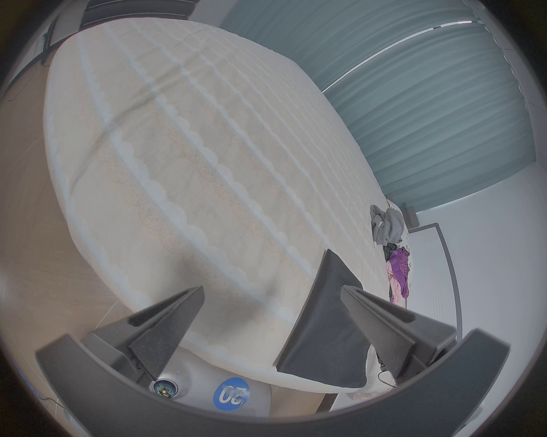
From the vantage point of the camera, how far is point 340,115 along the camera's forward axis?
1196 mm

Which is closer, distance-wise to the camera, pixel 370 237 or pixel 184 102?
pixel 184 102

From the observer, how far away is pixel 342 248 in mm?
308

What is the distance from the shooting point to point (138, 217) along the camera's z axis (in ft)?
0.326

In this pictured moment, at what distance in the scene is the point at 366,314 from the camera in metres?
0.061

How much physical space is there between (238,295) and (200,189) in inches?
4.60

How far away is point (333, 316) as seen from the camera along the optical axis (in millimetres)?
205

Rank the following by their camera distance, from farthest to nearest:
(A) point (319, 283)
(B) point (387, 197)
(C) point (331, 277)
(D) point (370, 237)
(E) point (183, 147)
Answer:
(B) point (387, 197) → (D) point (370, 237) → (C) point (331, 277) → (A) point (319, 283) → (E) point (183, 147)

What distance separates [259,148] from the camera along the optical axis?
0.220 meters

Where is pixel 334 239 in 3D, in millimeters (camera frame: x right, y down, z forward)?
(125, 43, 290)

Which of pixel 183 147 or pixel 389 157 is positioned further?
pixel 389 157

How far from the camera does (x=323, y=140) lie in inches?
17.15

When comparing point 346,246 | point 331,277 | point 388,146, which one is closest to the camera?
point 331,277

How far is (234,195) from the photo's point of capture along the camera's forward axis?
0.170 metres

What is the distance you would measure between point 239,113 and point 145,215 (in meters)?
0.215

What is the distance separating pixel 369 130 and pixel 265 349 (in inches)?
67.46

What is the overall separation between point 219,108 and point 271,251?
226mm

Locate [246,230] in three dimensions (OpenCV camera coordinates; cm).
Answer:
(-3.0, 1.3, 16.7)

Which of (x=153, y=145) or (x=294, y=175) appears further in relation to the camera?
(x=294, y=175)

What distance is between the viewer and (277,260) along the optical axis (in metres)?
0.183

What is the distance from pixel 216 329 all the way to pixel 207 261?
2.58 inches

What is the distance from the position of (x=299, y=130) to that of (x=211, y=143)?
260mm

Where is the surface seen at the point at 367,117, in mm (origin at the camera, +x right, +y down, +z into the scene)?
(896, -964, 1081)
